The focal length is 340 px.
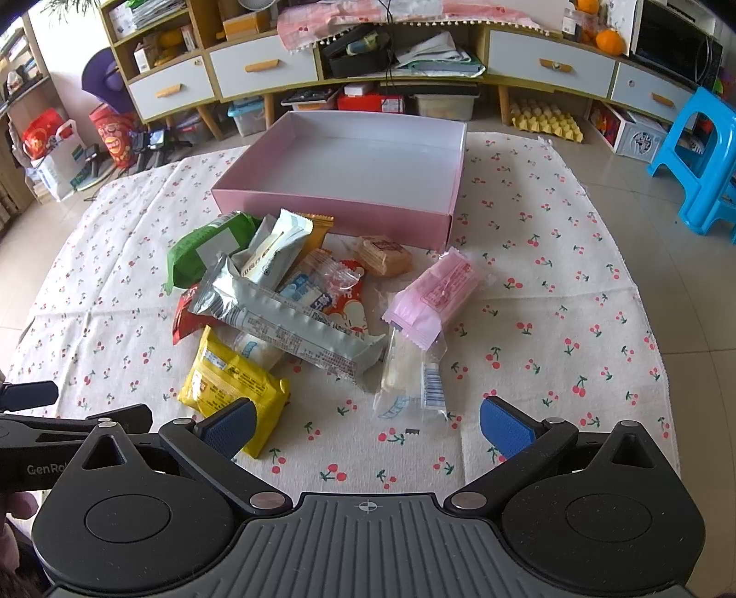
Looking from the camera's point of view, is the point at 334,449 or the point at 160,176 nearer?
the point at 334,449

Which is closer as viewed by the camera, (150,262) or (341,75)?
(150,262)

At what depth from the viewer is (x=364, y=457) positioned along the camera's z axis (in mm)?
215

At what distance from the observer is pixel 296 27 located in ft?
2.454

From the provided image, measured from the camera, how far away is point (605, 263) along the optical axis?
272mm

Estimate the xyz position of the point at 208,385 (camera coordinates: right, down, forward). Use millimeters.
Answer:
(-113, 48, 220)

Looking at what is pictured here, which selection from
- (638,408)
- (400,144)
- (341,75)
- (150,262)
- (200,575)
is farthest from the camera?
(341,75)

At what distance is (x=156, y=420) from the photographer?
0.760ft

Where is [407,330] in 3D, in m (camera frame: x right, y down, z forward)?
(0.026, 0.009, 0.231)

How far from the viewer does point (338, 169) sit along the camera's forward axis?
390 millimetres

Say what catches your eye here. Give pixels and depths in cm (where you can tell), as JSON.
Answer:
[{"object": "empty pink box", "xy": [331, 212], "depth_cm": 29.8}, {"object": "clear packet", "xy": [409, 382]}, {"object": "long silver packet", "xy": [294, 322], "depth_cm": 22.2}, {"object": "yellow packet", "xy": [230, 387], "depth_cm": 21.8}, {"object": "table stand drawer cabinets", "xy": [257, 69], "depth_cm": 86.7}, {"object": "blue stool", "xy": [698, 157]}]

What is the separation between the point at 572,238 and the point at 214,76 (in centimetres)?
120.2

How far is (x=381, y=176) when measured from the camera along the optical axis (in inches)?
14.82

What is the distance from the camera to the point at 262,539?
0.148ft

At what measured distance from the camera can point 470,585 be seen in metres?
0.036

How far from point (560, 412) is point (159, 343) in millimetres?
339

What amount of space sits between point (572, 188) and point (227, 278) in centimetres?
37.9

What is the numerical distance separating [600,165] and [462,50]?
0.609 m
